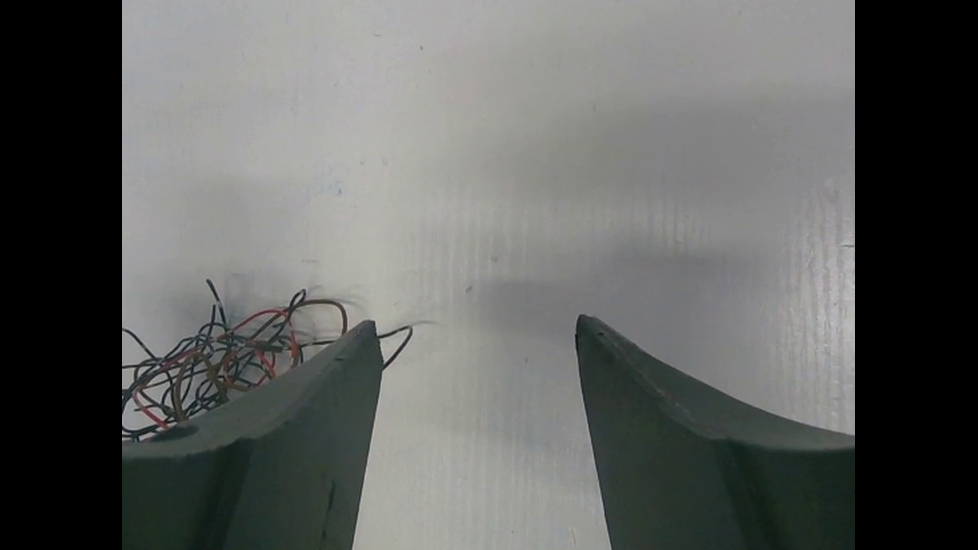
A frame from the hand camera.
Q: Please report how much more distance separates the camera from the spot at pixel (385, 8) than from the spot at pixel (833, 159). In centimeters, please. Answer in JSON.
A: {"answer_cm": 6.8}
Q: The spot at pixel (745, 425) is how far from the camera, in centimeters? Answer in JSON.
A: {"answer_cm": 7.3}
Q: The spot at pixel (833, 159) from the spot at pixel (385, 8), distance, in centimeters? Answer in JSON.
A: {"answer_cm": 18.9}
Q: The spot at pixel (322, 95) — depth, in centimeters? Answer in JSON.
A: {"answer_cm": 24.1}
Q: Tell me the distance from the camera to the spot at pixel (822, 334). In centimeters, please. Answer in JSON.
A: {"answer_cm": 16.5}
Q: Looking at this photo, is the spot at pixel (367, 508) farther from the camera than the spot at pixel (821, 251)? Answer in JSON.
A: {"answer": true}
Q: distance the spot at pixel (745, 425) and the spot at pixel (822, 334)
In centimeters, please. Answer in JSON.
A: {"answer_cm": 11.6}
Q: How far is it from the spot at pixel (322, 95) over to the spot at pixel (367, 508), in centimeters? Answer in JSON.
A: {"answer_cm": 19.9}
